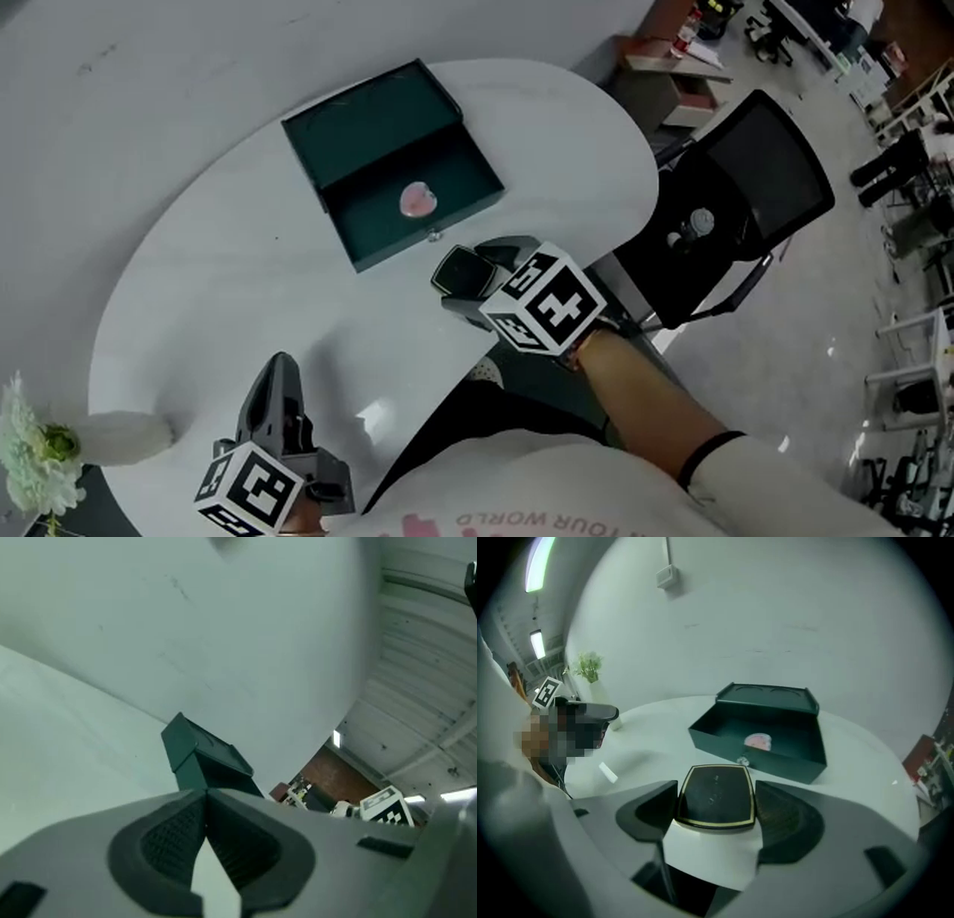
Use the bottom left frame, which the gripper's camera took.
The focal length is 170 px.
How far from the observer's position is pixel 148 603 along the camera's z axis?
282 mm

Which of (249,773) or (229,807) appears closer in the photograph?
(229,807)

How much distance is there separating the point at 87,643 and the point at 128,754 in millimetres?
264

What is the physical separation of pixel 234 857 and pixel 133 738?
12.06 inches

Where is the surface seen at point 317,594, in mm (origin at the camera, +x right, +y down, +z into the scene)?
(355, -537, 580)

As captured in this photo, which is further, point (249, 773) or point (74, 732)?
point (249, 773)

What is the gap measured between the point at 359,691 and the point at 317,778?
3899mm

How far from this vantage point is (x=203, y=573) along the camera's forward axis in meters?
0.313

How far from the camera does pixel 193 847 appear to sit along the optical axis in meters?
0.094

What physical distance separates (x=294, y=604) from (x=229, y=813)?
0.705 meters

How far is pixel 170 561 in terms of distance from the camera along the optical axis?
25.3cm

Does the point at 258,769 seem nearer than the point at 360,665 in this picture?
Yes

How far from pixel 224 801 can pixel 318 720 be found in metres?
1.381

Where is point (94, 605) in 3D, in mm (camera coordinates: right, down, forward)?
(-282, -245, 216)

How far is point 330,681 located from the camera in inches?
42.37

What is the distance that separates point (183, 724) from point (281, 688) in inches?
20.88

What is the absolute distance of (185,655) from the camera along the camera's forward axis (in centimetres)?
41.5

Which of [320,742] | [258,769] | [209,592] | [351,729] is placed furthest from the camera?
[351,729]

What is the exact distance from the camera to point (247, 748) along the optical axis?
2.921ft

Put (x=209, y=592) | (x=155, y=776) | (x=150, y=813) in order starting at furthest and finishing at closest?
(x=209, y=592)
(x=155, y=776)
(x=150, y=813)

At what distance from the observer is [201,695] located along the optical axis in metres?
0.524

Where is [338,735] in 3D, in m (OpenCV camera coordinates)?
(2.825, 0.281, 4.674)

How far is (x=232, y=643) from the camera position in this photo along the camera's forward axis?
48.1cm
